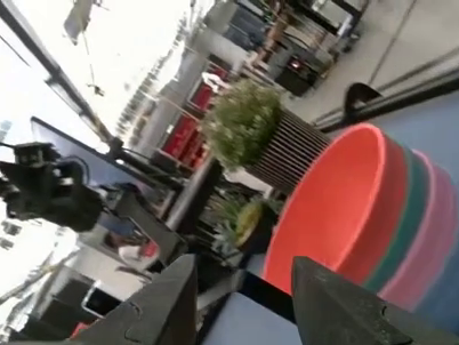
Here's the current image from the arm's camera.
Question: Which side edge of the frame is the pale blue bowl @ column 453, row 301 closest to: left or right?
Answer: right

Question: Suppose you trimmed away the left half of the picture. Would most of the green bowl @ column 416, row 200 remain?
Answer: yes

